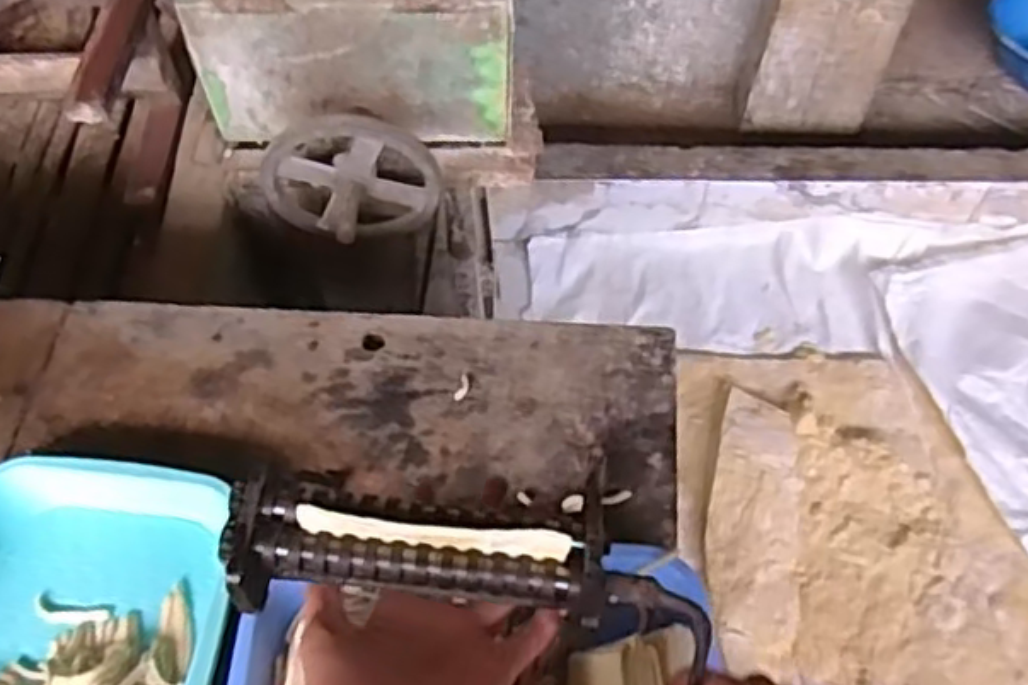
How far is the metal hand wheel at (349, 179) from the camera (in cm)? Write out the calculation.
Opposite edges: (257, 179), (442, 179)
True span ≈ 20.8 cm
Span in pixels = 442 - 257 = 185 px
Focal length ≈ 960 px
Distance = focal length · true span / span in pixels = 960 · 20.8 / 185 = 107.9 cm
